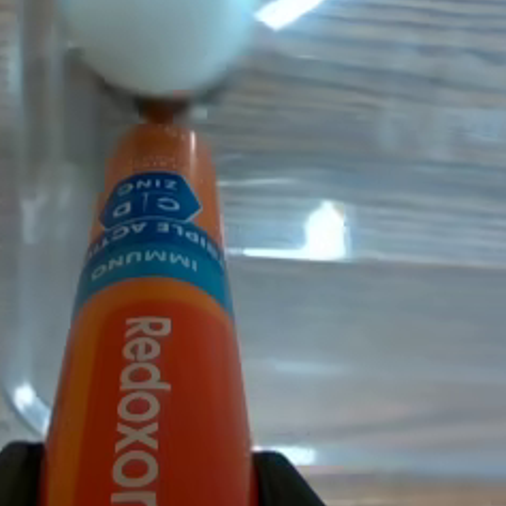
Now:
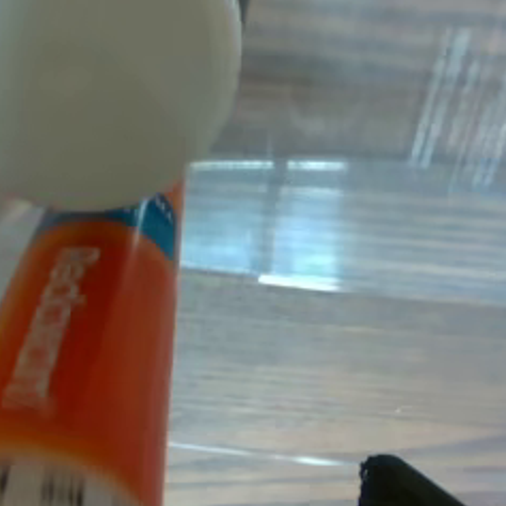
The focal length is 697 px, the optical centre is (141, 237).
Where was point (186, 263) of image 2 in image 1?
hidden
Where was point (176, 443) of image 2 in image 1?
hidden
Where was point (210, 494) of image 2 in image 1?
hidden
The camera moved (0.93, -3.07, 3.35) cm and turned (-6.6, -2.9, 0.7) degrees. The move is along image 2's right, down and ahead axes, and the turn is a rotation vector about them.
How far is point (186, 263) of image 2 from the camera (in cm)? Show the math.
Match in image 1: hidden, so can't triangulate
Estimated depth ≈ 19.8 cm
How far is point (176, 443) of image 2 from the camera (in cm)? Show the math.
Match in image 1: hidden, so can't triangulate
Estimated depth ≈ 22.7 cm
